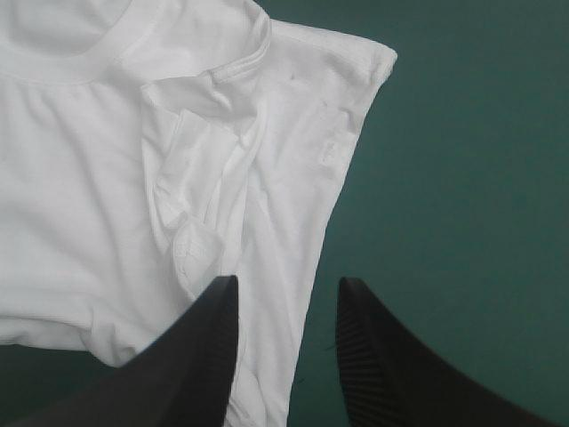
How much distance separates the camera from the spot at pixel (330, 318) in m? Just the number.

0.326

How far off is the spot at pixel (68, 189) from whoever took this picture in m? Just the number.

0.326

How far into the scene is the spot at pixel (532, 82), counting from the camera in m? Just the number.

0.352

How far does the camera sit from the spot at pixel (374, 199) in m? Just the number.

0.337

How far is the spot at pixel (172, 377) located from the spot at pixel (330, 318) in m? Just the number.

0.267

how about the spot at pixel (50, 102), is it farther than 0.2 meters from the camera

Yep.

Could you estimate how far the spot at pixel (102, 161) is from the camera in m? Just the number.

0.329

